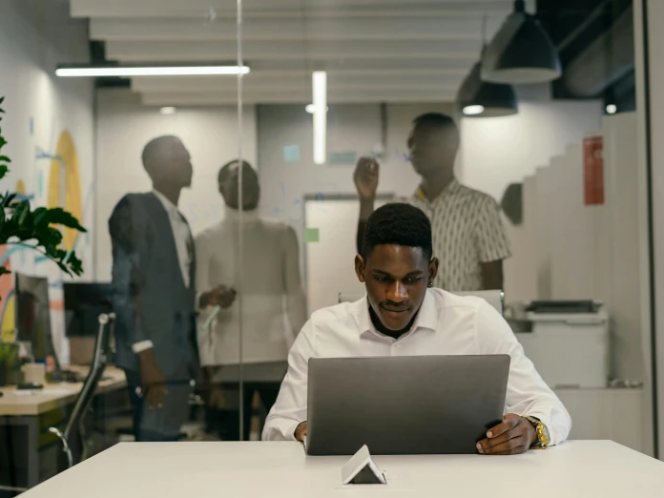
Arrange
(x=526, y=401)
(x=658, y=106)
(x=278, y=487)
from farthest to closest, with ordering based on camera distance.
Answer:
1. (x=658, y=106)
2. (x=526, y=401)
3. (x=278, y=487)

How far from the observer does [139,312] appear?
405 cm

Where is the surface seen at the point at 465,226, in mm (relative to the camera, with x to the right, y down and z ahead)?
(642, -108, 4036)

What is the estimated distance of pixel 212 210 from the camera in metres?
4.06

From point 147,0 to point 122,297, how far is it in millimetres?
1447

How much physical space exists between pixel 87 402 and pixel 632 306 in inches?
102

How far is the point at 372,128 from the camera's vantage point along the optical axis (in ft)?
13.3

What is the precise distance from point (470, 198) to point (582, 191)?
21.2 inches

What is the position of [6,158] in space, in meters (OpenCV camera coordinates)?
(-1.17, -0.32, 3.03)

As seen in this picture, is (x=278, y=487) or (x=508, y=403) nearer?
(x=278, y=487)

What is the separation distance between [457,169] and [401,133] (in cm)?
32

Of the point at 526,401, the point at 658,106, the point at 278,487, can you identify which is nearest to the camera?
the point at 278,487

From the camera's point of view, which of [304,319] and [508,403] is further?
[304,319]

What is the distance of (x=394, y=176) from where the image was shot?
4046 millimetres

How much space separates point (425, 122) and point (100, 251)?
1683 millimetres

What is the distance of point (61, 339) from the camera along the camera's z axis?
4.01 metres

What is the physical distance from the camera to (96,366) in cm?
379

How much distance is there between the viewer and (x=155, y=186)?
4091mm

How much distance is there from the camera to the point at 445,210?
4026mm

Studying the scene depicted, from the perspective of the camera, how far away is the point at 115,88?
4.10m

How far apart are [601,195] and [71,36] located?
2.68 metres

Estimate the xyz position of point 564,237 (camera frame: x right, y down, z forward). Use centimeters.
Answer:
(111, -6, 401)

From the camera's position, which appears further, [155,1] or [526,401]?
[155,1]
